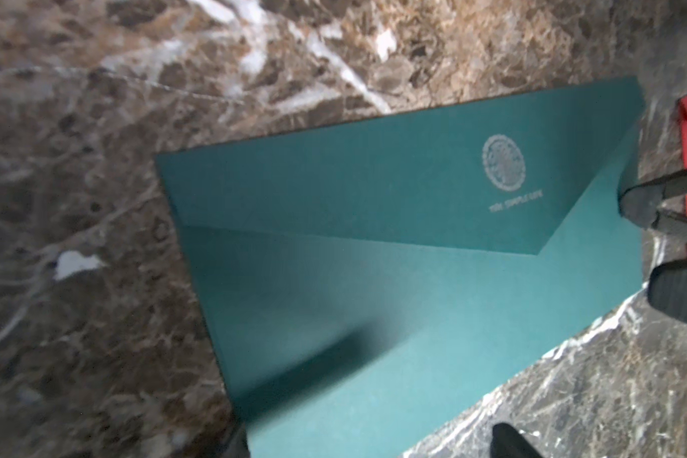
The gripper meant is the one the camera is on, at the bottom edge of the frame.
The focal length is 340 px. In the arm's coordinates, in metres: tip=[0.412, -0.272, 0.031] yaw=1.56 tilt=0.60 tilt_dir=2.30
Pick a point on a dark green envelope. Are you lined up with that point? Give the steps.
Dark green envelope: at (403, 250)
Spot straight below the gripper: (336, 407)
Gap right in the image ≈ 0.023 m
Gap up in the image ≈ 0.047 m
Image right, in the arm's axes = (cos(yaw), sin(yaw)) = (cos(1.56), sin(1.56)) = (0.011, 1.000)
Image up, in the arm's axes = (-sin(yaw), cos(yaw)) = (-1.000, 0.011)
Move = gap right × image right + gap up × image up = 0.023 × (0.011, 1.000) + 0.047 × (-1.000, 0.011) = (-0.047, 0.024) m
Goal = tip + move = (0.412, -0.272) + (-0.047, 0.024) = (0.365, -0.248) m
Distance to move = √((-0.047)² + 0.024²) = 0.053 m
Lined up (within 0.02 m)? 0.053 ≥ 0.02, so no
